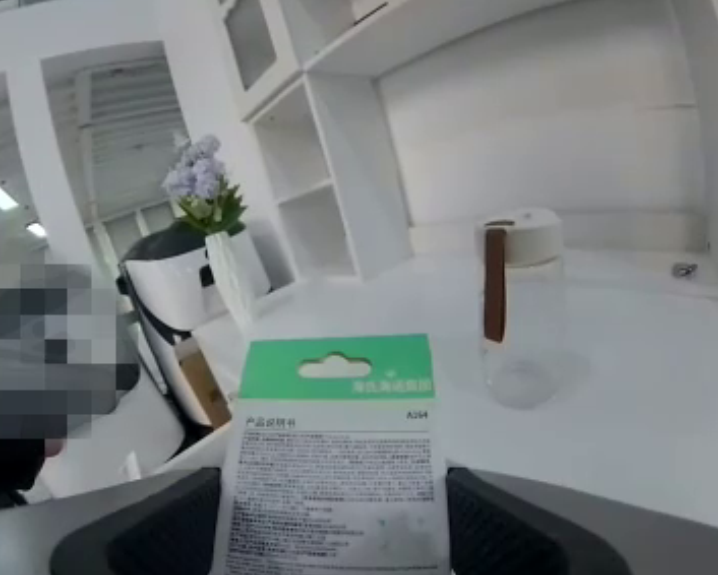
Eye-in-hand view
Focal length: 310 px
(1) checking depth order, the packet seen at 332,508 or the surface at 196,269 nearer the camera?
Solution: The packet seen at 332,508
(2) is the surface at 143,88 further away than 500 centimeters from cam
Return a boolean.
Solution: False
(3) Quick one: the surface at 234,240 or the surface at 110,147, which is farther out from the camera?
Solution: The surface at 110,147
